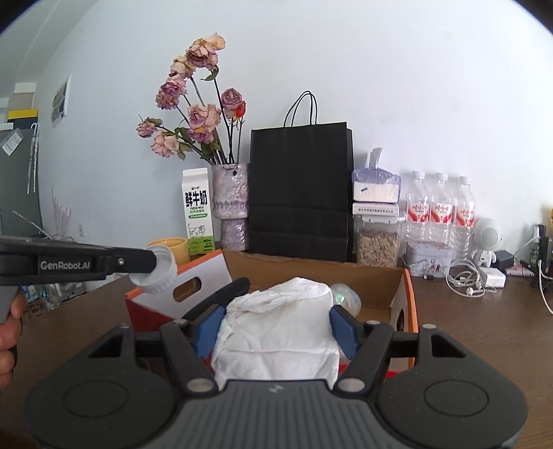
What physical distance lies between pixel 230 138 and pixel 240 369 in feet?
1.96

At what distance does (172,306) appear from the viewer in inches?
13.84

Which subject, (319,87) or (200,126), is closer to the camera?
(200,126)

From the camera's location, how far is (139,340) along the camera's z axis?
8.0 centimetres

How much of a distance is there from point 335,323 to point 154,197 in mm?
1012

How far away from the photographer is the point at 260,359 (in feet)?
0.38

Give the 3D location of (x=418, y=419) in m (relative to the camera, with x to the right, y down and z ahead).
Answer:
(0.030, 0.036, 0.039)

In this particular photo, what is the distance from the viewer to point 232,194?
0.66 m

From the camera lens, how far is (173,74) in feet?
1.66

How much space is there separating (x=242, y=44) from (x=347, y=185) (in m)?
0.60

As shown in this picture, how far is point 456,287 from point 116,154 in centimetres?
138.6

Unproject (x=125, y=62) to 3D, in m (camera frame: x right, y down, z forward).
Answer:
(-0.750, -0.926, 0.852)

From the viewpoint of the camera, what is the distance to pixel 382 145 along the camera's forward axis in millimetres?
581

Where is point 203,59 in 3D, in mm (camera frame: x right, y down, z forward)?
(-150, -388, 402)

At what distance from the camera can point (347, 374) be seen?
0.200 feet

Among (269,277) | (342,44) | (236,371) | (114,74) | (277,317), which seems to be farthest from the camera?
(114,74)

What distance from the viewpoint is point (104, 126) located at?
39.50 inches

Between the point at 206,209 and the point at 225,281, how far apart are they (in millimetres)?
271

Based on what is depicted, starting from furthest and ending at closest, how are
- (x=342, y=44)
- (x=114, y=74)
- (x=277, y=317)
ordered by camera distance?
(x=114, y=74), (x=342, y=44), (x=277, y=317)

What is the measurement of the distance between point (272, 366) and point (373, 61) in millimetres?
734

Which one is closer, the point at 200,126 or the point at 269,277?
the point at 269,277

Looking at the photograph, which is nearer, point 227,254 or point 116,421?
point 116,421

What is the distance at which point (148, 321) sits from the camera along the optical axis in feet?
0.88
